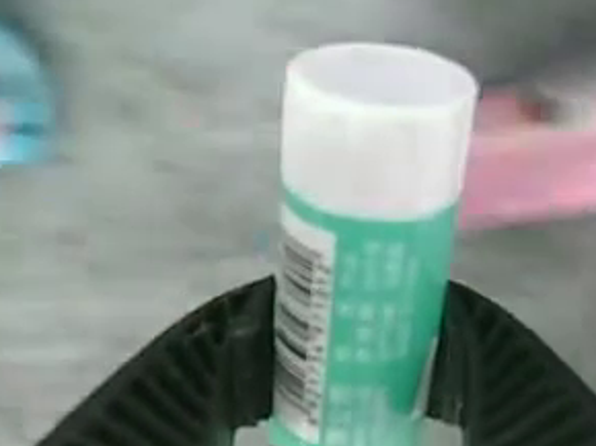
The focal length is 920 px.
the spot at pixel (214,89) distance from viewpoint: 16.8 cm
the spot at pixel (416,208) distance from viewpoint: 10.6 cm
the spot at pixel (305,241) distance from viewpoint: 11.1 cm
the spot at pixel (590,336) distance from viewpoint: 18.2 cm
